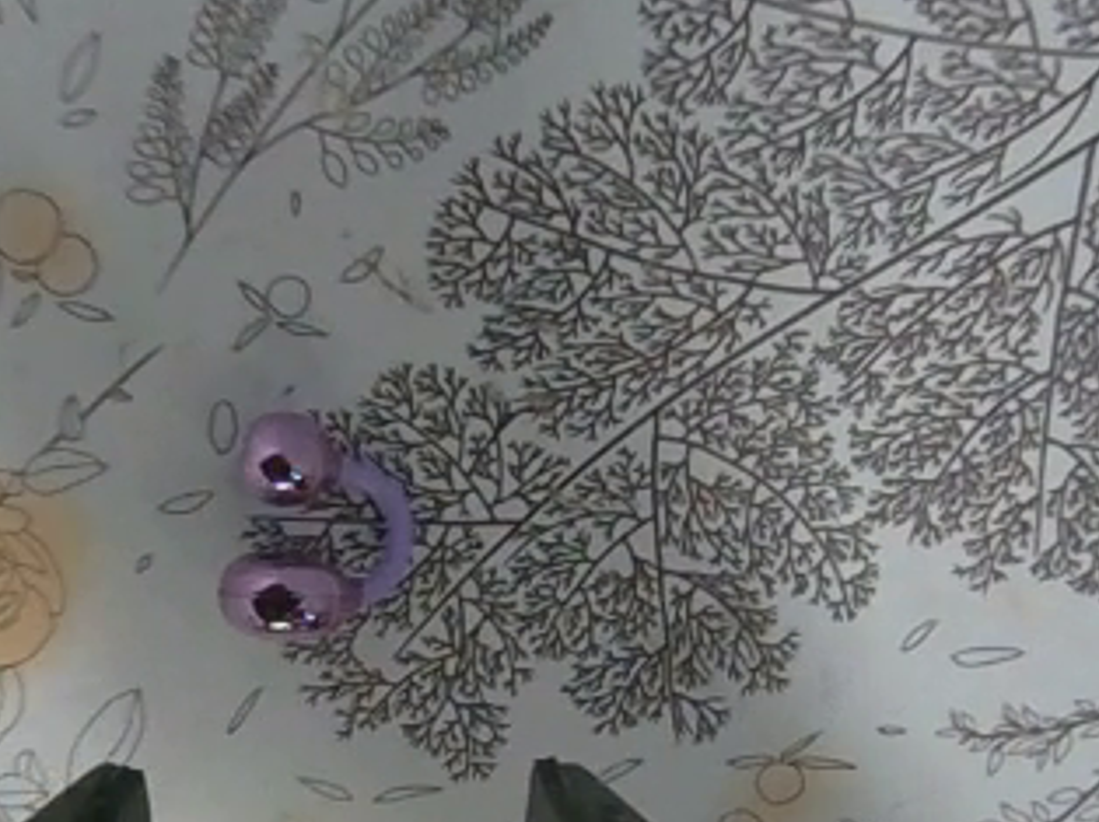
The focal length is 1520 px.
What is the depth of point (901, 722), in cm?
21.2
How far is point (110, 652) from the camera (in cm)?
22.2
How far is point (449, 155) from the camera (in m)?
0.194
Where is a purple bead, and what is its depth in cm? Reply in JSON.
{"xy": [281, 596], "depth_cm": 19.9}
